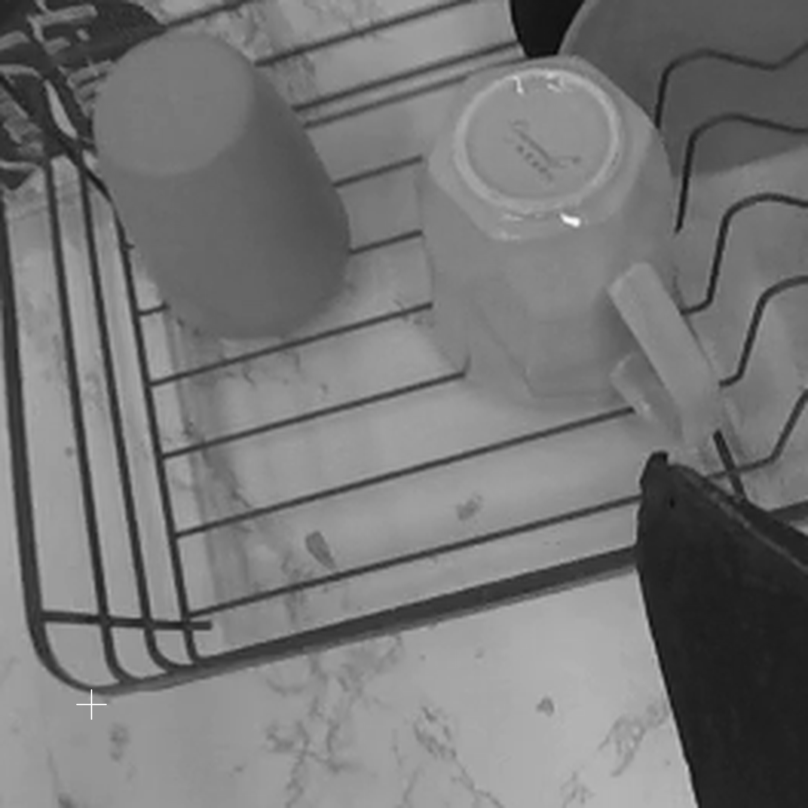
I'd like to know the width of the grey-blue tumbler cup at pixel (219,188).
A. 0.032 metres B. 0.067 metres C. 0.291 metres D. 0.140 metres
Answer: B
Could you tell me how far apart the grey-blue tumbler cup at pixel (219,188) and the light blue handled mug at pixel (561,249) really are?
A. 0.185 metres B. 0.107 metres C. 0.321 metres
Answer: B
